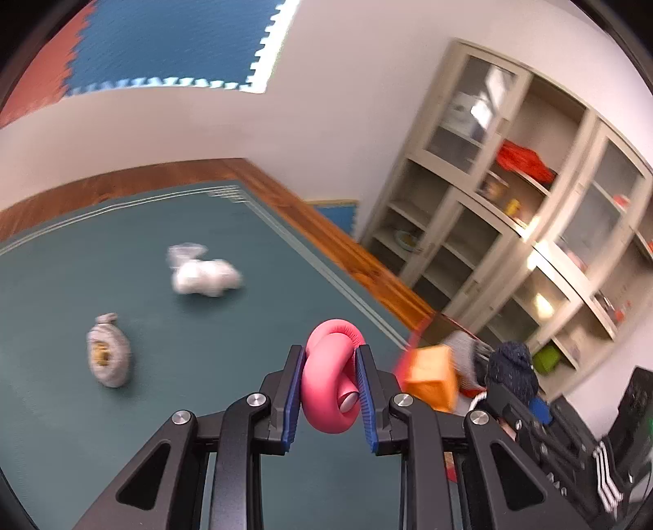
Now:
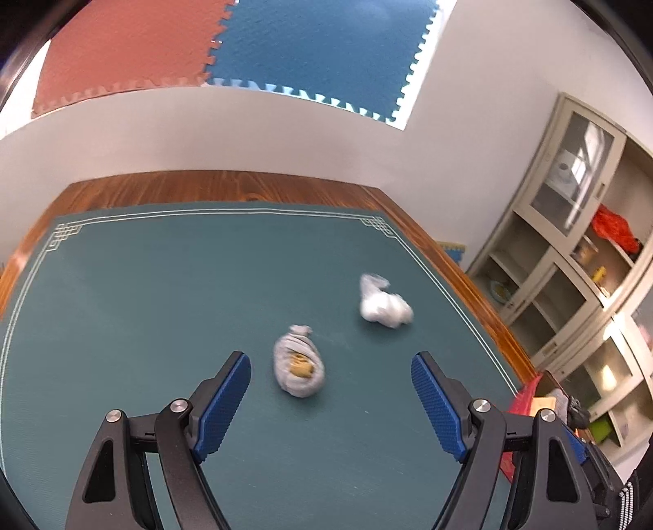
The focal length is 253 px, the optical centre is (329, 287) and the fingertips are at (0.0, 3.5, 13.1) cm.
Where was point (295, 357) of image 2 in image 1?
[97, 346]
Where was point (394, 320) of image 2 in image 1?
[211, 287]
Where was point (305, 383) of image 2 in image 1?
[104, 371]
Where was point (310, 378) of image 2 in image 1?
[107, 366]
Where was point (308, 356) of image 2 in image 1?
[107, 343]
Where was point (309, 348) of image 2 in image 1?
[110, 335]
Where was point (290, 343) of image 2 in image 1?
[94, 334]
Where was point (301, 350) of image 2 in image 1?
[101, 338]
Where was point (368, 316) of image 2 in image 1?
[181, 289]
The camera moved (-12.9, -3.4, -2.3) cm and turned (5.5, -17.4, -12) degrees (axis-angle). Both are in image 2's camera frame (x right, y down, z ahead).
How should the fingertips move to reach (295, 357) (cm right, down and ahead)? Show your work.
In image 1: (97, 346)
Lens distortion: too large to triangulate
Depth: about 22.2 cm
Right of the camera: about -3.1 cm
Down from the camera: about 6.4 cm
From the fingertips = (right, down, depth) - fingertips = (-3.1, 6.4, 22.2) - (0.0, 3.5, 13.1) = (-3.1, 2.9, 9.1) cm
Would the fingertips close on that exact spot? no
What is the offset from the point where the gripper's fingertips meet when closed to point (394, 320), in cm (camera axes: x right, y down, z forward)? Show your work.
In image 1: (211, 287)
Lens distortion: too large to triangulate
Depth: about 30.9 cm
Right of the camera: about 8.1 cm
Down from the camera: about 4.2 cm
From the fingertips = (right, down, depth) - fingertips = (8.1, 4.2, 30.9) - (0.0, 3.5, 13.1) = (8.1, 0.7, 17.8) cm
Would the fingertips close on that exact spot? no
